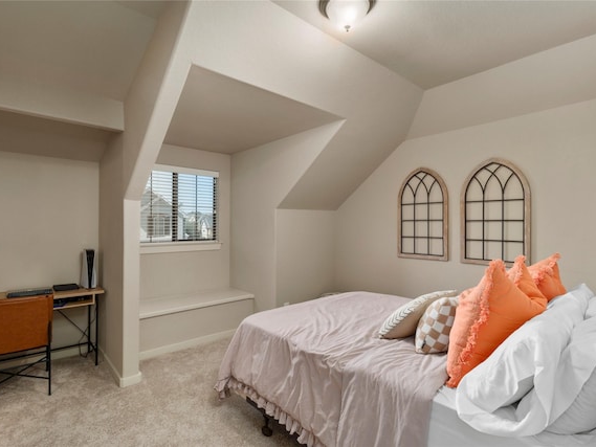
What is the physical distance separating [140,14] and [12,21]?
0.75m

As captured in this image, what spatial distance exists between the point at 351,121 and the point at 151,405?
2.84 meters

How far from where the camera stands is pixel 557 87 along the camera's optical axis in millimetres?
2693

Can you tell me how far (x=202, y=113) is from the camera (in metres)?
2.83

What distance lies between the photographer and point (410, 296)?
3739 mm

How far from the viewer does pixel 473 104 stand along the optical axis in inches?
122

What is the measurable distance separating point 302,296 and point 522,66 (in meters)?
3.10

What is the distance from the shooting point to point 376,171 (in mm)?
4048

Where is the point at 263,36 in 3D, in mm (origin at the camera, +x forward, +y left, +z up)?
(2080, 223, 1199)

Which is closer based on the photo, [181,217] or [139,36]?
[139,36]

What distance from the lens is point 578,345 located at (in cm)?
113

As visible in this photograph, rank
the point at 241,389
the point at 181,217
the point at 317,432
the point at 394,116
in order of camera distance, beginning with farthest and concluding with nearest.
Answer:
the point at 181,217, the point at 394,116, the point at 241,389, the point at 317,432

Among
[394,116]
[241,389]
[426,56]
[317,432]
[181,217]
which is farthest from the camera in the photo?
[181,217]

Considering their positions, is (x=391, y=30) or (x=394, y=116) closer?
(x=391, y=30)

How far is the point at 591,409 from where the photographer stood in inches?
41.0

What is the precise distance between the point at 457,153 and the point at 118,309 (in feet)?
11.6

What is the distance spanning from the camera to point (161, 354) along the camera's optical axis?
3.22 m

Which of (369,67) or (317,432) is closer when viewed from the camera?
(317,432)

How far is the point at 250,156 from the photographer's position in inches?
160

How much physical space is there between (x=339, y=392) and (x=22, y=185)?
328 centimetres

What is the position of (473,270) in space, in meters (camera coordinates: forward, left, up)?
(3.29, -1.74, -0.47)

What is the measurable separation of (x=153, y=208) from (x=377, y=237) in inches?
106

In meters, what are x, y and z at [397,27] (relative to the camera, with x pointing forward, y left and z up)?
(2.21, -0.66, 1.31)
